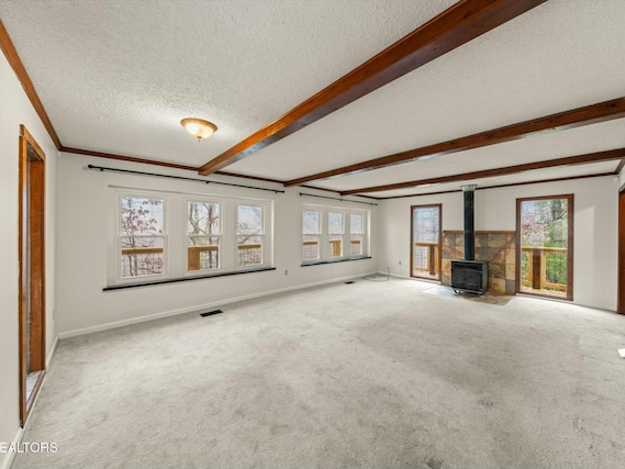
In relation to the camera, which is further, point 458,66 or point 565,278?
point 565,278

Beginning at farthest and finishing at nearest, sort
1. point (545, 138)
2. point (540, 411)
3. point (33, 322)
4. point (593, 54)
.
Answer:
point (545, 138), point (33, 322), point (540, 411), point (593, 54)

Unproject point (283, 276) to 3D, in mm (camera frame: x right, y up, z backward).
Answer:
(-629, -911, -5641)

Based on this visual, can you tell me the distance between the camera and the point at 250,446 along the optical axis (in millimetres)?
1633

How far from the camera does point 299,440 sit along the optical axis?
5.49 ft

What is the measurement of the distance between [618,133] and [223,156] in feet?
14.9

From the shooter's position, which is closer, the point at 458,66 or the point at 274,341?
the point at 458,66

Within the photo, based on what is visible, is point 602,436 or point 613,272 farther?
point 613,272

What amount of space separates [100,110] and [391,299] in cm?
507

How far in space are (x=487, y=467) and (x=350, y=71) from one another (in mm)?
2532

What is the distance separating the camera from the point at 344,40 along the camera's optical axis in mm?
1433

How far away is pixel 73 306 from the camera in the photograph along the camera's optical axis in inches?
129

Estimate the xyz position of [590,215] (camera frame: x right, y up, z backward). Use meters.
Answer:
(4.89, 0.33, -4.63)

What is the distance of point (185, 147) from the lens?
3317mm

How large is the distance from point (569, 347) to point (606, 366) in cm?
41

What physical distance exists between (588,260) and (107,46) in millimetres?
6991

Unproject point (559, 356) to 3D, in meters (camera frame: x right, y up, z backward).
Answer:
(2.65, -1.31, -2.81)

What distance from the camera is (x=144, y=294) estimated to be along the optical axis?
3799 millimetres

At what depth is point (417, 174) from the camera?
188 inches

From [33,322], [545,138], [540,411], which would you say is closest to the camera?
[540,411]

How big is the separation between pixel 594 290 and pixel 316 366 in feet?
17.3

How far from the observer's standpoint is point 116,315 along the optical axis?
3.57 metres

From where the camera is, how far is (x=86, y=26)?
1.33 metres
